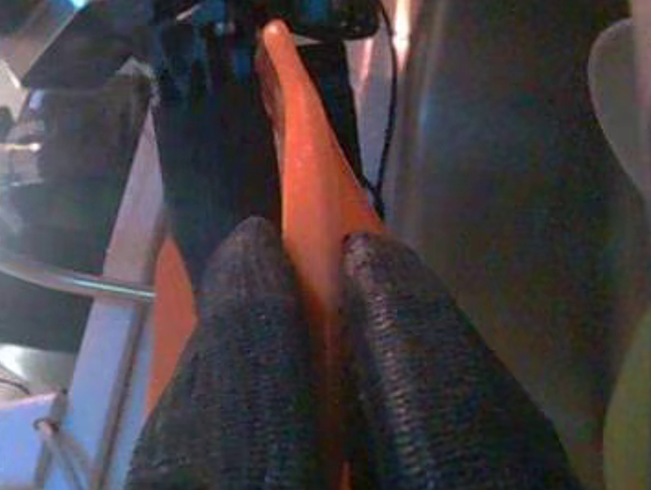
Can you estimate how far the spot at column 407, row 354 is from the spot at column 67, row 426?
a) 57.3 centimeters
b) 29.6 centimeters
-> a) 57.3 centimeters
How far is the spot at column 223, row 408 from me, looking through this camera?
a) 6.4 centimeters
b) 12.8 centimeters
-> a) 6.4 centimeters
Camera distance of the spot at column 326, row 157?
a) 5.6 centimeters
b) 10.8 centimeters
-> b) 10.8 centimeters
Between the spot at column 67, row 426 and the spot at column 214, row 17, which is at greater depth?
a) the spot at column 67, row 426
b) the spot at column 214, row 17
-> a) the spot at column 67, row 426
